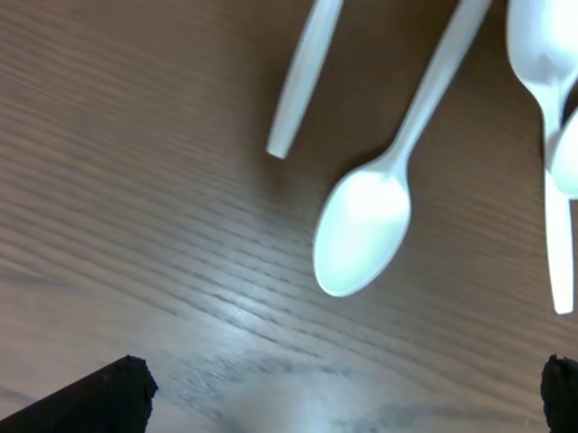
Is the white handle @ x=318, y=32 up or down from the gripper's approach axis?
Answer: up
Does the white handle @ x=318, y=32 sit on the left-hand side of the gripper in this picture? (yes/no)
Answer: yes
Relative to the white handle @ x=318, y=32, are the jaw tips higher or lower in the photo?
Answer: lower
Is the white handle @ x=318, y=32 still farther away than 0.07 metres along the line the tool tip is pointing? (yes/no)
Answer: yes
